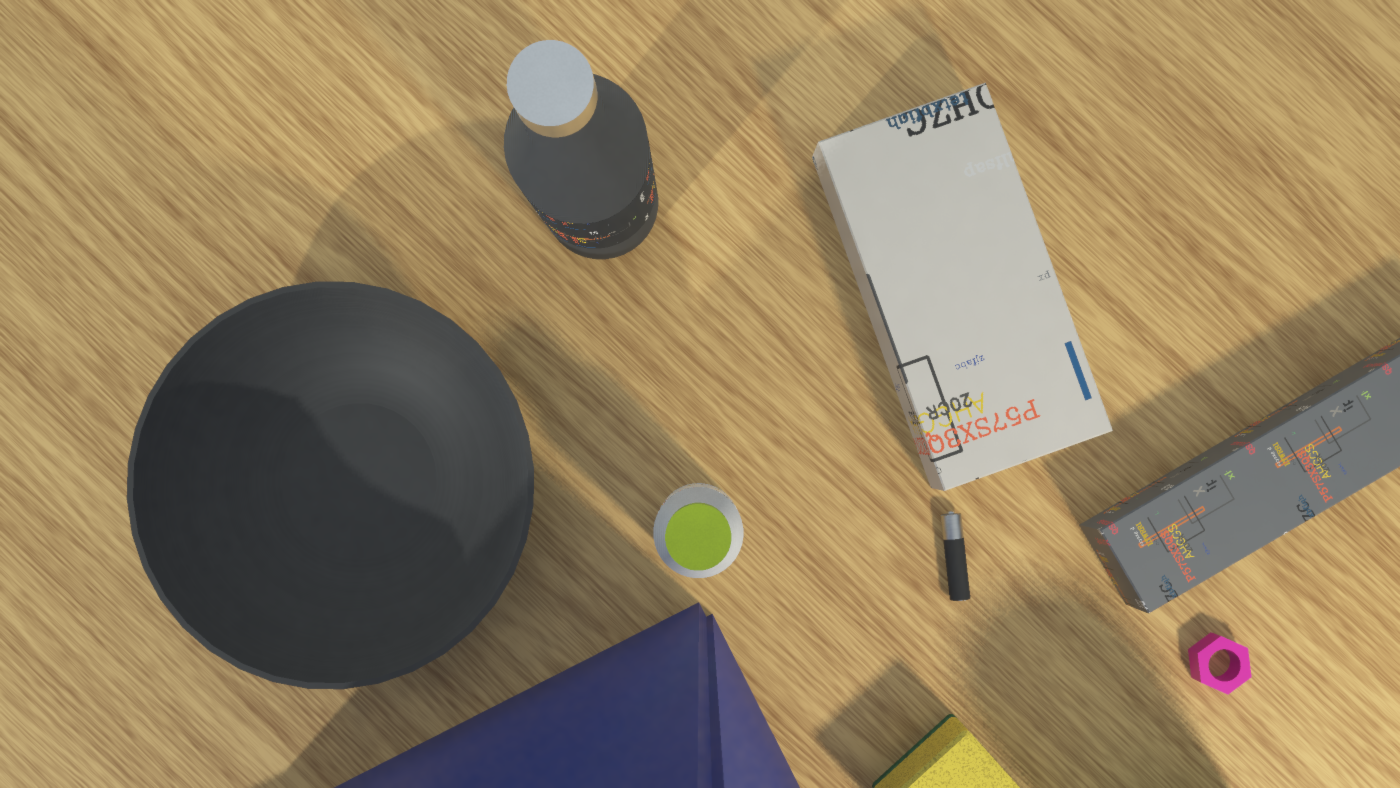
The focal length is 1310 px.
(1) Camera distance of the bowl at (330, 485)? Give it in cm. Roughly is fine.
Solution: ~67 cm.
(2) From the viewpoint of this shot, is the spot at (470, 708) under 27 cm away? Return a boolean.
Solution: False
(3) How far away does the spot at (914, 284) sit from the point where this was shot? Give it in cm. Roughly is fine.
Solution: ~64 cm.
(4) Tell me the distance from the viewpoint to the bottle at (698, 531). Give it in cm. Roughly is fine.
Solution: ~59 cm.
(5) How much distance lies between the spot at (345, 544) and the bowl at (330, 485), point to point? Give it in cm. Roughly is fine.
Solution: ~3 cm.
